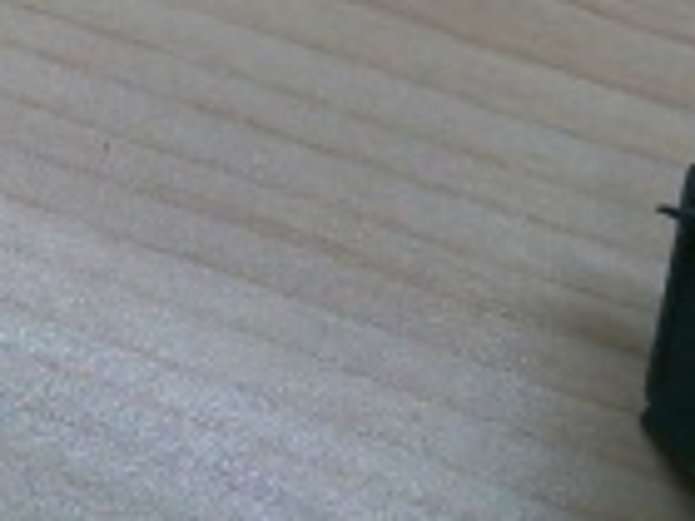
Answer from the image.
1. Could you work out the distance between the spot at (493, 210) and the spot at (116, 389)? Give it in centimetres. Round it. Digits only.
4
2. In this picture, how far from the camera is the spot at (131, 270)? Give it in centimetres. Round it. Digits only.
11
3. For this image, determine the depth of the spot at (374, 27). Give it in centimetres. Round it. Digits only.
12
4. Range to the spot at (116, 389)? Give it in centimetres. Round it. Digits only.
10
5. Distance of the spot at (320, 384) relative to the spot at (131, 270)? Give it in centimetres. Round it. Digits only.
2
6. In this picture, how far from the camera is the spot at (493, 210)? Give it in centimetres. Round it. Digits only.
12
